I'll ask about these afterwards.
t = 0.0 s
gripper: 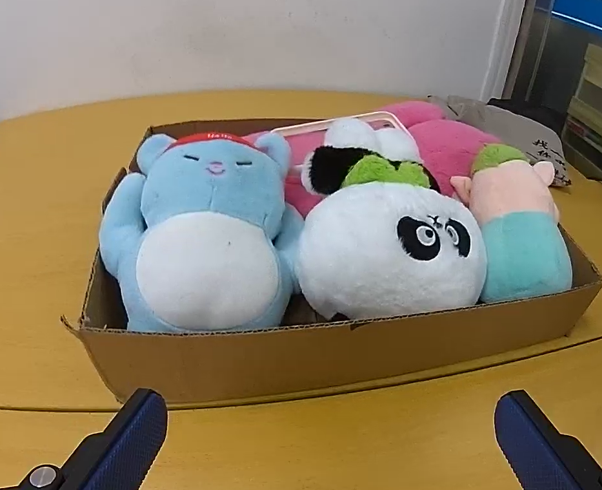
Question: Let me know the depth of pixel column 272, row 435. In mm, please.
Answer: 277

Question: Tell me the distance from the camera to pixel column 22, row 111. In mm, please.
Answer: 747

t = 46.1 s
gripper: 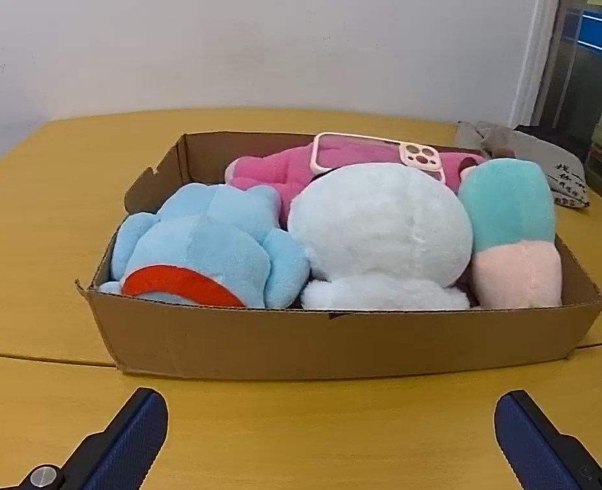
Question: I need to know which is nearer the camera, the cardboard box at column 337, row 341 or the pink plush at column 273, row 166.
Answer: cardboard box

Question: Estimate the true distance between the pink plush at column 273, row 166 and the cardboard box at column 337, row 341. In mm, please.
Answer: 266

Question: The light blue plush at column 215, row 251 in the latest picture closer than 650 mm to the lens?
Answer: yes

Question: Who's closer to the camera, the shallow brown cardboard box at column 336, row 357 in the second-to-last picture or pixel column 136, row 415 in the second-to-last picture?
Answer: pixel column 136, row 415 in the second-to-last picture

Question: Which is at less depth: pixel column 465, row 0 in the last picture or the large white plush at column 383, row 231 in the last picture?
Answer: large white plush at column 383, row 231 in the last picture

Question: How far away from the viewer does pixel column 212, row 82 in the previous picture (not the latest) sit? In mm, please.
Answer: 833

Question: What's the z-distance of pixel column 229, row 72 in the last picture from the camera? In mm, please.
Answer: 907

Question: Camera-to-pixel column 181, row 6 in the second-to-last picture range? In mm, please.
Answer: 710

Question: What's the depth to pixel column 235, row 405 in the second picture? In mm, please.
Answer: 286

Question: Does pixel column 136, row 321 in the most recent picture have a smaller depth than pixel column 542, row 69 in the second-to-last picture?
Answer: yes

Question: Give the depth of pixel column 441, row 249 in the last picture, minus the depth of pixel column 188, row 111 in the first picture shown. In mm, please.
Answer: -452

